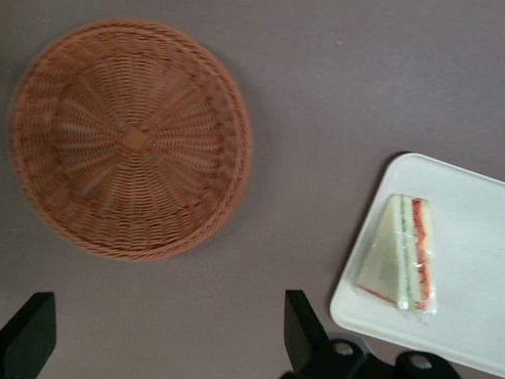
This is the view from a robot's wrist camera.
need width of the round reddish-brown wicker basket
Answer:
It's about 11.3 inches across.
